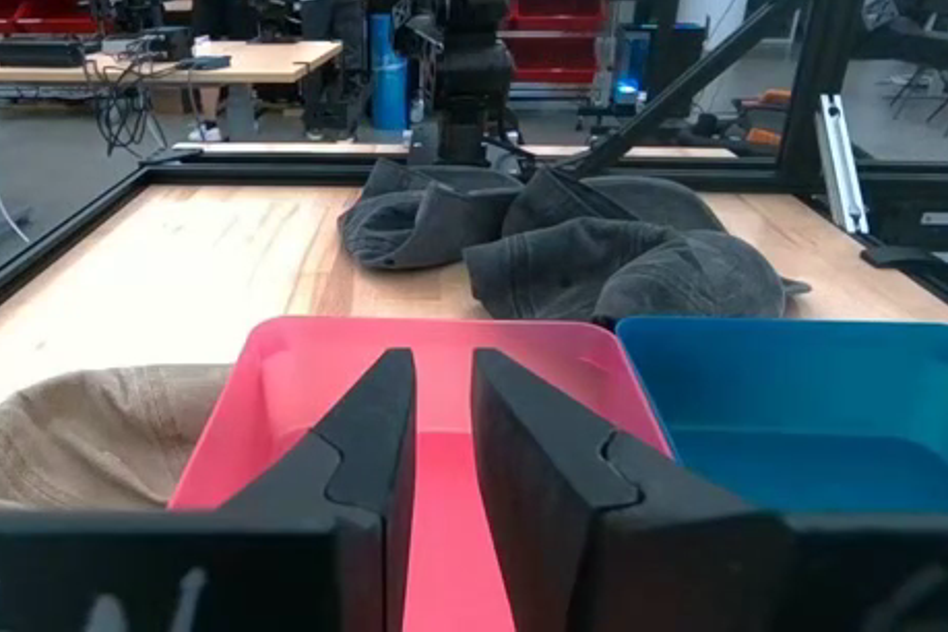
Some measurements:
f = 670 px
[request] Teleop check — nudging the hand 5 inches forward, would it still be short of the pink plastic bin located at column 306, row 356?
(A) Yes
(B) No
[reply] (A) Yes
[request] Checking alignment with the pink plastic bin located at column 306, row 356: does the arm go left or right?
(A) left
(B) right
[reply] (A) left
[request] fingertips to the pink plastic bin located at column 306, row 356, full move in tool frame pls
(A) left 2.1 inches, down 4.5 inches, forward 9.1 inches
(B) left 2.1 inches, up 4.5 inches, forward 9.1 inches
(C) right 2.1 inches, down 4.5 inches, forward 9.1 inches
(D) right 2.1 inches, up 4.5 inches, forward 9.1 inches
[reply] (A) left 2.1 inches, down 4.5 inches, forward 9.1 inches
